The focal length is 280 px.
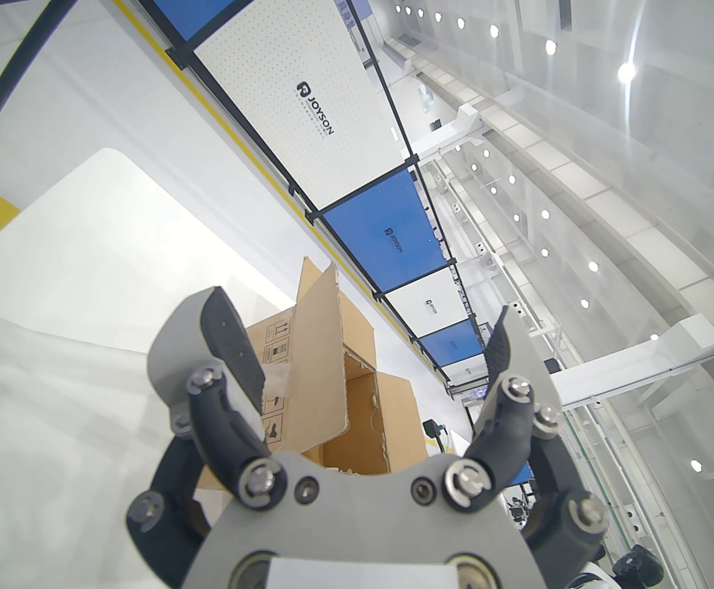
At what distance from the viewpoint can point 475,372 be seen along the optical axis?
19.338 feet

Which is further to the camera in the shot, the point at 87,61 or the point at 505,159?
the point at 505,159

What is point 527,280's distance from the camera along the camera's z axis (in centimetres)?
754.4

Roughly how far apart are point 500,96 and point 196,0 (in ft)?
25.155

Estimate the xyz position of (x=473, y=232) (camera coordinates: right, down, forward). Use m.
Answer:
(3.183, -1.697, 7.460)

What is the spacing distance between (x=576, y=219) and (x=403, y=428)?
782.8cm

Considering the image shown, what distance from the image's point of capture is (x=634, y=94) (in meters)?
4.091

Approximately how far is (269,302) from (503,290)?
7964 mm

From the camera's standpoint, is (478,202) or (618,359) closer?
(618,359)

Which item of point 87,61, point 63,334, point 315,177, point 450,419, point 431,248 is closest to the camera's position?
point 63,334

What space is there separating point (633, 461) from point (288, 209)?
9.599 metres

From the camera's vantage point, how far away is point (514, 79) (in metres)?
6.274

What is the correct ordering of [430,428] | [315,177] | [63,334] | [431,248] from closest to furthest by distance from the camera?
[63,334] < [430,428] < [315,177] < [431,248]

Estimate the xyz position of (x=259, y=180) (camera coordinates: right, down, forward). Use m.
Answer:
(-0.767, -0.891, 2.169)

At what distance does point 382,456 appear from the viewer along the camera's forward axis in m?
0.544

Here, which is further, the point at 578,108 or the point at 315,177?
the point at 578,108

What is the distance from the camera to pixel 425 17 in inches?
297.34

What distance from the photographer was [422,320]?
13.970 ft

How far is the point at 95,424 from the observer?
29.7 cm

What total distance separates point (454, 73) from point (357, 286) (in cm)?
781.3

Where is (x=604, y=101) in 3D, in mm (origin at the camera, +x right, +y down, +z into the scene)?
(4658, -3673, 4673)

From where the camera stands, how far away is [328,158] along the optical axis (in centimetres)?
235.8

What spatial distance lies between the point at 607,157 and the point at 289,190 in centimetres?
663.3
